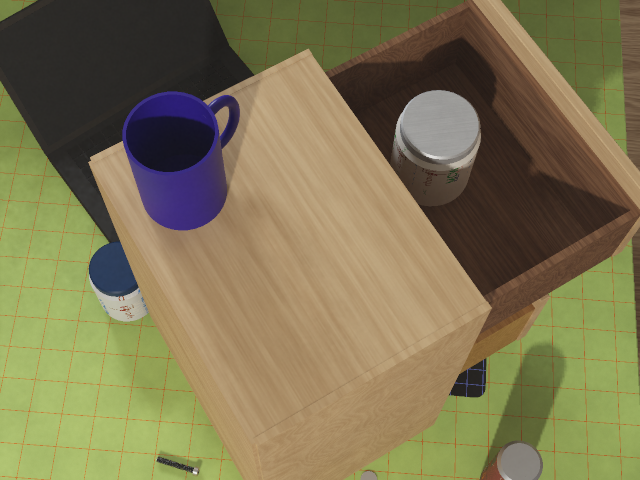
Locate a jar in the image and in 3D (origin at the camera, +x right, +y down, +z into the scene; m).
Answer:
(116, 283), at (-0.255, 0.054, 1.286)

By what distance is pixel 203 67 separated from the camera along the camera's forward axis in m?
1.524

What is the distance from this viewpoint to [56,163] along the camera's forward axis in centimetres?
145.6

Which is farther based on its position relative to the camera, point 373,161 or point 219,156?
point 373,161

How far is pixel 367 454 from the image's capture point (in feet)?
4.044

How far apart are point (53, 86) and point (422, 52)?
0.569 m

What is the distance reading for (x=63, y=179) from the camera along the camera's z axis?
4.756ft

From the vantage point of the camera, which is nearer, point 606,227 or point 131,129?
point 131,129

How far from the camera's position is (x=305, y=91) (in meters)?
1.010

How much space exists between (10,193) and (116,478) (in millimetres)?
437

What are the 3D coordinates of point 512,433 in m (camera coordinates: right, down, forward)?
(0.248, 0.249, 1.325)

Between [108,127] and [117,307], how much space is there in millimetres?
298

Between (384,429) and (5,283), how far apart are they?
22.72 inches

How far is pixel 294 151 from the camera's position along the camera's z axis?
3.224 feet

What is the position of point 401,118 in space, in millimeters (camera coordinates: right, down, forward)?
(82, -123, 1039)

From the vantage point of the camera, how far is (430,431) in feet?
4.343

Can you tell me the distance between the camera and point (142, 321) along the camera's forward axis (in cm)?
137.7

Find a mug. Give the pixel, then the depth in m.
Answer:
[179,146], 0.961 m

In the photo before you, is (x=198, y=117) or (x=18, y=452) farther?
(x=18, y=452)
